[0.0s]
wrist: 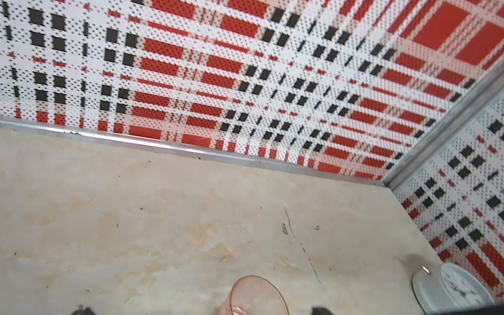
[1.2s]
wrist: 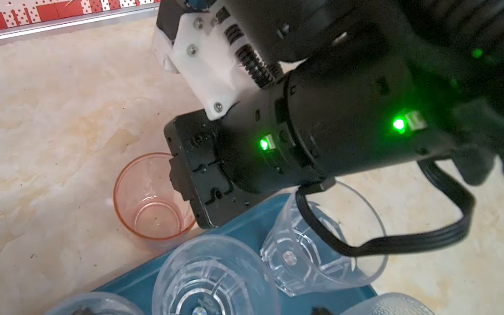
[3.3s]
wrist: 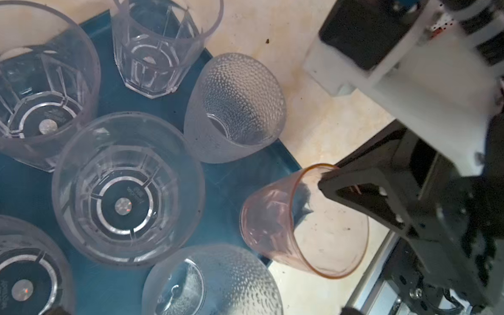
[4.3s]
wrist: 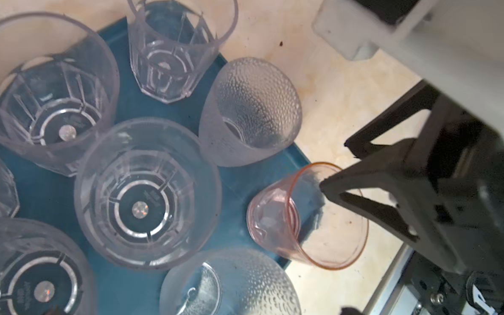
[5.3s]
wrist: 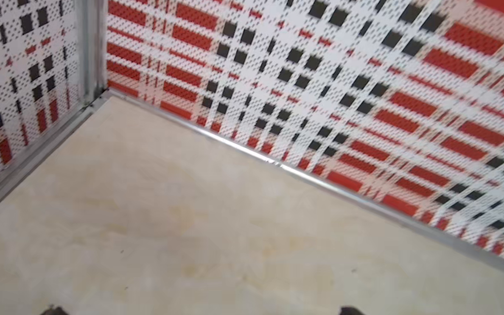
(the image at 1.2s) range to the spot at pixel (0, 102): 29.6 centimeters.
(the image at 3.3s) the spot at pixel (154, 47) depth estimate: 21.5 centimeters.
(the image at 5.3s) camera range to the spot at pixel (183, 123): 54.3 centimeters.
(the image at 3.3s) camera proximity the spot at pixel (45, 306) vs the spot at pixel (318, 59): The spot at pixel (318, 59).
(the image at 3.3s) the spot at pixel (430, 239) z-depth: 15.5 centimeters.
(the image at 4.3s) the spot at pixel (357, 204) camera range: 20.3 centimeters.
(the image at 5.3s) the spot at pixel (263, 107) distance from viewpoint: 54.0 centimeters.
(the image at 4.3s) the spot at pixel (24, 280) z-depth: 18.2 centimeters.
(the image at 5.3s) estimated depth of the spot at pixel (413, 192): 61.8 centimeters.
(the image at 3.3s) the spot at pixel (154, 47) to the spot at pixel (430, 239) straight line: 20.7 centimeters.
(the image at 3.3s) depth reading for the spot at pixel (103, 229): 21.7 centimeters.
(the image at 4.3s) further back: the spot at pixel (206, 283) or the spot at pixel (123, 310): The spot at pixel (206, 283).
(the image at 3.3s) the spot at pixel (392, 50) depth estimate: 13.7 centimeters.
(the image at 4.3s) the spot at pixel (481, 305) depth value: 37.0 centimeters.
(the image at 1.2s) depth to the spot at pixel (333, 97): 12.2 centimeters.
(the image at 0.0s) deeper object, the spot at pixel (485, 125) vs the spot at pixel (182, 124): The spot at pixel (485, 125).
